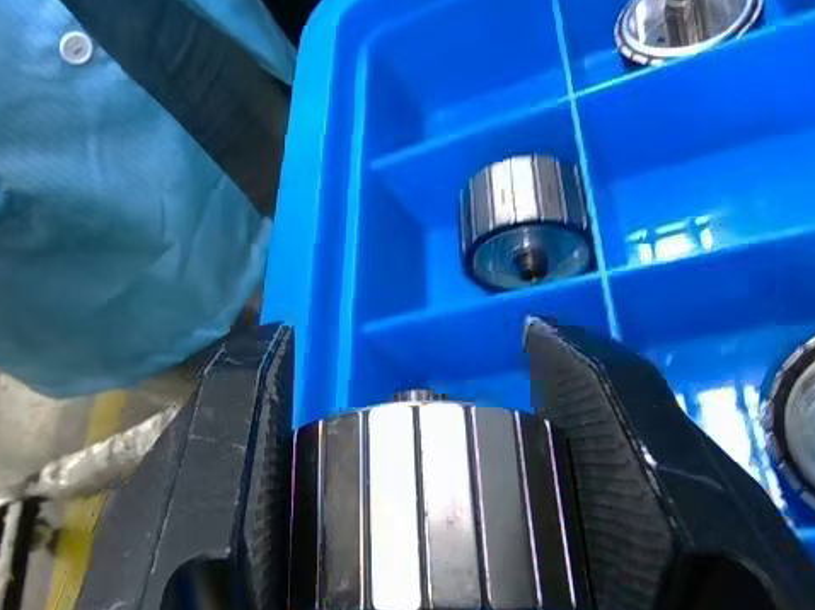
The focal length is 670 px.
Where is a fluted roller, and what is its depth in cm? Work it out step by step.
Location: (524, 222)
Edges: (459, 232), (587, 210)
Size in pixels = √((587 - 459)² + (232 - 210)²) = 130 px
Real size ≈ 3.0 cm
Distance from the camera = focal length · real size / size in pixels = 670 · 3.0 / 130 = 15.5 cm
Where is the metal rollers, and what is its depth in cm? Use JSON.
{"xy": [430, 510], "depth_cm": 7.0}
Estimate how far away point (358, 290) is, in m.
0.17
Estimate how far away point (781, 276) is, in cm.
12.8
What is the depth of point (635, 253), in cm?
17.0
